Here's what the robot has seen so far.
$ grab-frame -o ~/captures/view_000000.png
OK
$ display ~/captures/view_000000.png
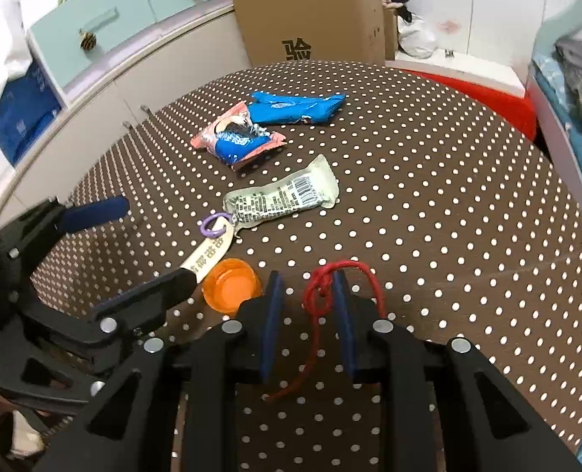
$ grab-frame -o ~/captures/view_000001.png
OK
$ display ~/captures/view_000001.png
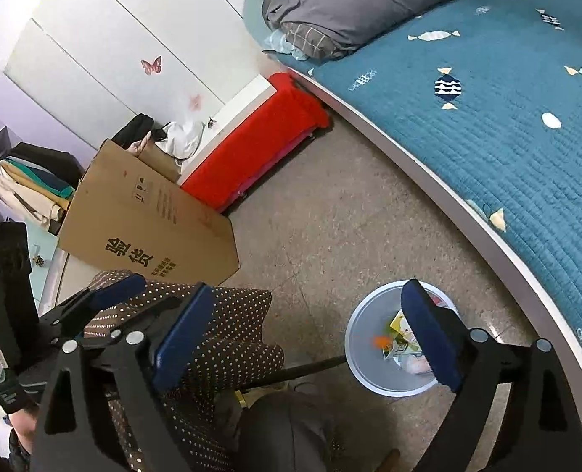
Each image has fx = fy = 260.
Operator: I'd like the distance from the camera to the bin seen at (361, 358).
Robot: 20.6 inches
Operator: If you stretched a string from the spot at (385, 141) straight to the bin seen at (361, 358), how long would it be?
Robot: 19.7 inches
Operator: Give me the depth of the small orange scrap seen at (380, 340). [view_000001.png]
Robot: 25.0 inches
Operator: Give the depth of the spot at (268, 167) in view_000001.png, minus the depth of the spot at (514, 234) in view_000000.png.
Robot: 47.0 inches
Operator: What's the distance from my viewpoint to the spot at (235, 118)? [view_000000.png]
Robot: 7.9 inches
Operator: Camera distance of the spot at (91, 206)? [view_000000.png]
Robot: 5.5 inches
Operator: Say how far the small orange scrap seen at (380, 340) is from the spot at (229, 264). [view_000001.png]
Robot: 31.3 inches
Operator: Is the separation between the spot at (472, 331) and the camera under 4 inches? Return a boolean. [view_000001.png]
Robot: true
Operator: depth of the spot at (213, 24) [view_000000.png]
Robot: 24.2 inches
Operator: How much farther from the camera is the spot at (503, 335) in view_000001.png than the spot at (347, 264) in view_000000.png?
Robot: 13.9 inches
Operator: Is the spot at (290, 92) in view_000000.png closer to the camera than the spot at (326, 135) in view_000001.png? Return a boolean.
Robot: true
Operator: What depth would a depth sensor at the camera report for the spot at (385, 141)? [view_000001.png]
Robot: 21.3 inches
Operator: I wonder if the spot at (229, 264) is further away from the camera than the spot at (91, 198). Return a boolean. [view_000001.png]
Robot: true
